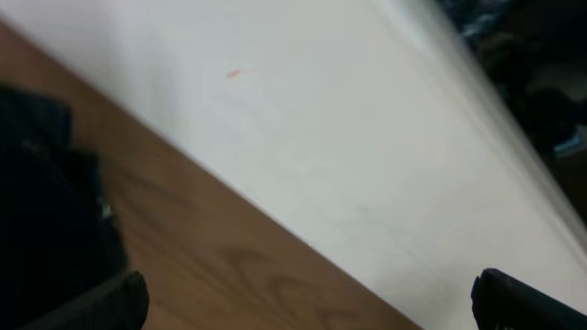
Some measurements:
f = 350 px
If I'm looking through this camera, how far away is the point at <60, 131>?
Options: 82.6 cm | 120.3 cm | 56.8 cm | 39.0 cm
39.0 cm
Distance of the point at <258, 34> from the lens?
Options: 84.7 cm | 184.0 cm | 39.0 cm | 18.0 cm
39.0 cm
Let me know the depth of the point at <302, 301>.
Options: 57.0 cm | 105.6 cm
57.0 cm
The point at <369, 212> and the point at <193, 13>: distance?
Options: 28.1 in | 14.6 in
14.6 in
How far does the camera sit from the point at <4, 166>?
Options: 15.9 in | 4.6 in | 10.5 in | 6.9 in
10.5 in
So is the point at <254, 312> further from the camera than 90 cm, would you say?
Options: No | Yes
No
